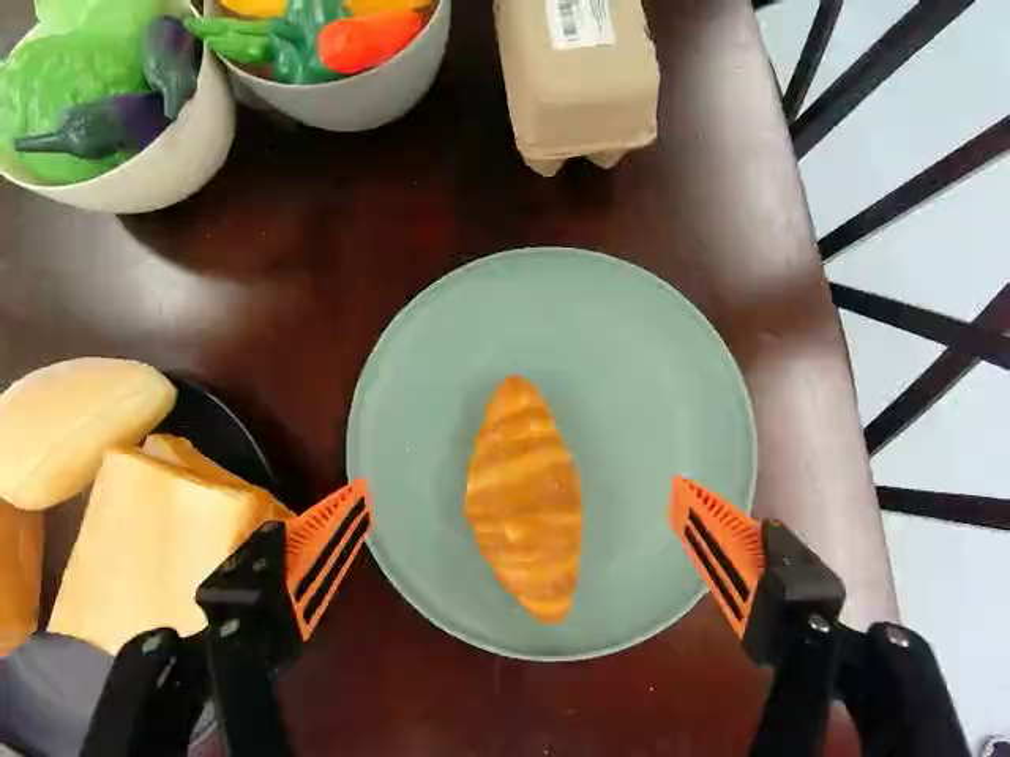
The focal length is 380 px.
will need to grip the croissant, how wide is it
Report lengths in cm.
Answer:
6.4
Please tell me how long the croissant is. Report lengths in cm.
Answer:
13.1
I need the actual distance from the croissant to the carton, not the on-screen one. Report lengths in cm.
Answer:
24.5
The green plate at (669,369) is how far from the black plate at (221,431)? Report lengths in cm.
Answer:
30.0
